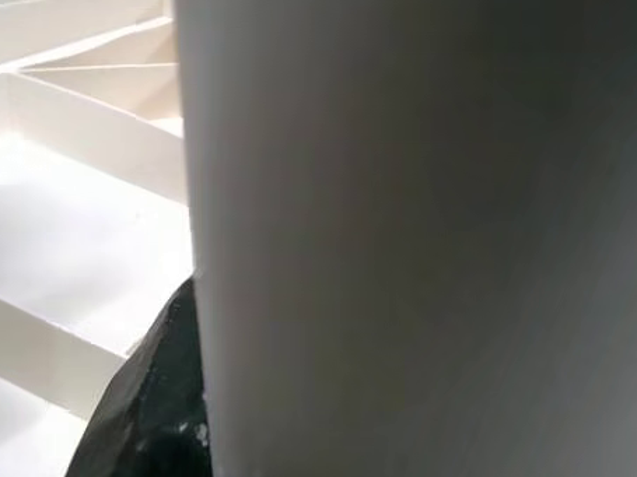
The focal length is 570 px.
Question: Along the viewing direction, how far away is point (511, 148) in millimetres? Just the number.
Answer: 51

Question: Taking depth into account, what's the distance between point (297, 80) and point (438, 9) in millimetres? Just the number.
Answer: 14

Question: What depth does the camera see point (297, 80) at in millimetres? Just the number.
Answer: 51

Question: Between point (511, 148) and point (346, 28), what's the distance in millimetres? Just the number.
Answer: 18

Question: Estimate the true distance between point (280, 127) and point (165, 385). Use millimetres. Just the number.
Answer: 33

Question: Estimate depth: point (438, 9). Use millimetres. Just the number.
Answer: 48

